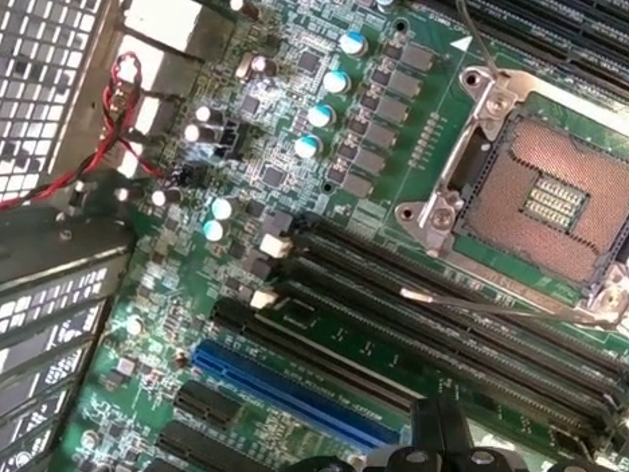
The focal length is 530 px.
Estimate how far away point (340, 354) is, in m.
0.182
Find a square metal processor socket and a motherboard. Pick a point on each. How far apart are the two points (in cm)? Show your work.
Square metal processor socket: pixel (553, 201), depth ≈ 19.9 cm
Motherboard: pixel (557, 233), depth ≈ 19.9 cm
Difference in the image plane ≈ 1.2 cm
Depth difference = 19.9 - 19.9 = 0.0 cm
Total distance = √(difference in the image plane² + depth difference²) = √(1.2² + 0.0²) = 1.2 cm
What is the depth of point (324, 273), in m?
0.209
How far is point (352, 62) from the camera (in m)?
0.200
